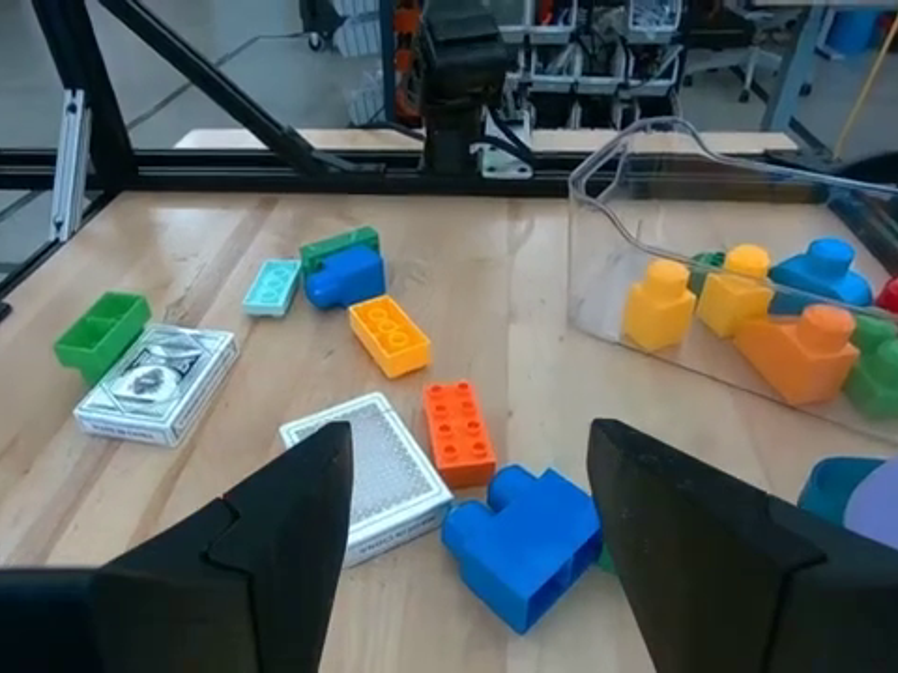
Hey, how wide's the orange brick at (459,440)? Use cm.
Probably around 3.0 cm.
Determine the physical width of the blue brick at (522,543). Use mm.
About 69 mm, judging by the image.
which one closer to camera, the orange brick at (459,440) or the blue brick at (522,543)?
That's the blue brick.
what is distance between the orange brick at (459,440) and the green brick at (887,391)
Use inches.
My estimate is 9.6 in.
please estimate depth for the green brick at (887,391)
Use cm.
Its depth is about 33.7 cm.
